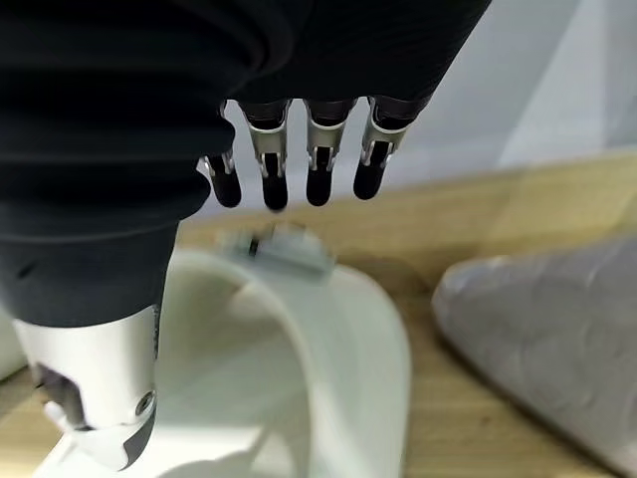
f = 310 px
The surface at (141, 247) appears at a camera distance of 6.5cm.
The camera sees the surface at (481, 443) at a depth of 20.1cm.
The surface at (263, 145) has a depth from the camera of 14.5cm.
The photo places the surface at (319, 161) at a depth of 15.7cm.
Going straight from the surface at (275, 76) to the surface at (164, 69) covers 3.1cm.
